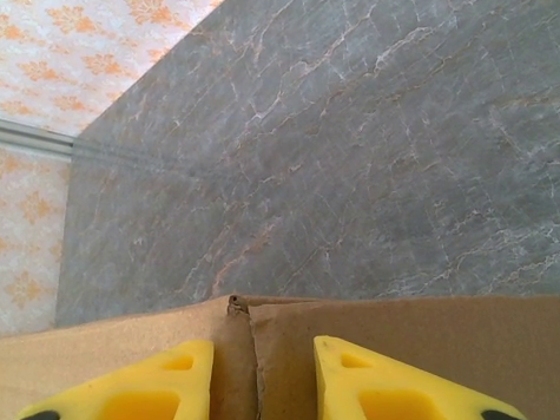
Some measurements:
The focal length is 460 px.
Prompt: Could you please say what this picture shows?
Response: It shows a yellow gripper over brown cardboard, with a grey marble-patterned surface and an orange-and-white floral pattern beyond.

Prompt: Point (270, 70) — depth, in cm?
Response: 36.9 cm

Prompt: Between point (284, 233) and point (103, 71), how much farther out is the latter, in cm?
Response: 28.7 cm

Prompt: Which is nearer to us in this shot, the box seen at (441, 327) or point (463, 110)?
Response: the box seen at (441, 327)

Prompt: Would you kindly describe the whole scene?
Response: Two yellow gripper fingers are at the bottom of the view, in front of brown cardboard with a visible seam. Behind the cardboard is a large grey surface with pale and brownish marble-like veins. On the left is a pale surface with an orange floral pattern, crossed by a grey strip.

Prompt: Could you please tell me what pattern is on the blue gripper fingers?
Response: The gripper fingers are actually yellow, and plain.

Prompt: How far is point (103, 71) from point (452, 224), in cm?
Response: 54.1 cm

